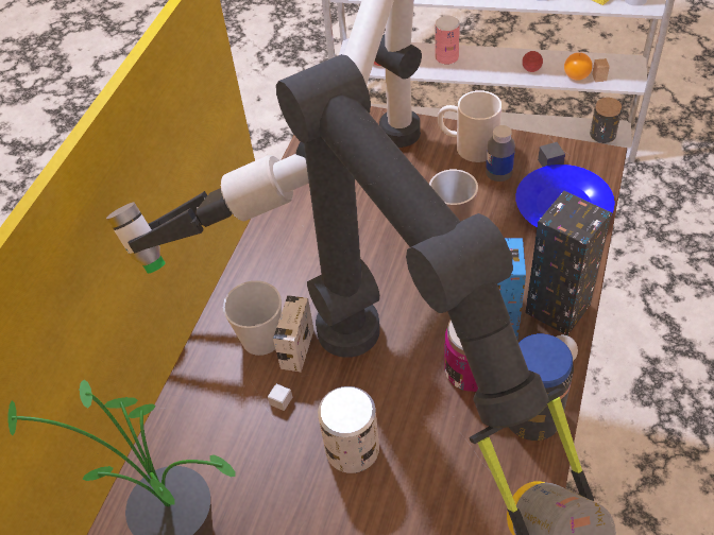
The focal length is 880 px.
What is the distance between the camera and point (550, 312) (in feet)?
4.23

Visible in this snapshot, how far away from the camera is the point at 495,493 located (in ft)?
3.80

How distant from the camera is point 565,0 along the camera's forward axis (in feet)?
7.29

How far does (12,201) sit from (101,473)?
70.43 inches

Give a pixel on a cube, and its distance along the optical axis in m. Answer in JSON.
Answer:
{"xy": [279, 397], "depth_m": 1.243}

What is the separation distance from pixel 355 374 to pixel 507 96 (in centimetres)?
168.3

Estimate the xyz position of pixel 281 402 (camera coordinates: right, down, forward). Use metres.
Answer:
(-0.107, 0.190, 1.239)

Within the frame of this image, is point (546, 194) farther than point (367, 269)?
Yes

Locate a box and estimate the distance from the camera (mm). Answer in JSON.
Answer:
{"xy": [293, 333], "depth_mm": 1240}

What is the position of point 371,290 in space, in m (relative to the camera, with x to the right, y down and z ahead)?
(0.020, 0.032, 1.230)

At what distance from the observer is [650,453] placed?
196.2 cm

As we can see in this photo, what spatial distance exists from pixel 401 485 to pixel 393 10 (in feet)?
2.38

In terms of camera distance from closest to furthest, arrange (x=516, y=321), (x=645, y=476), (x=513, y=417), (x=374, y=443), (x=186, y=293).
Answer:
(x=513, y=417) → (x=374, y=443) → (x=516, y=321) → (x=186, y=293) → (x=645, y=476)

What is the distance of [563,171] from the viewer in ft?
4.91

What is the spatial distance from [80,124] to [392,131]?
0.54 metres

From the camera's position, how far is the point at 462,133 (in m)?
1.51

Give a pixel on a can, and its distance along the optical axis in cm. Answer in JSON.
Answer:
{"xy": [349, 429], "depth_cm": 110.8}

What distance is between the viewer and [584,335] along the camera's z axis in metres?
1.30

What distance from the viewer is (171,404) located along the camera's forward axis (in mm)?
1276

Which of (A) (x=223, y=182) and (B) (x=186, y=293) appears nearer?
(A) (x=223, y=182)
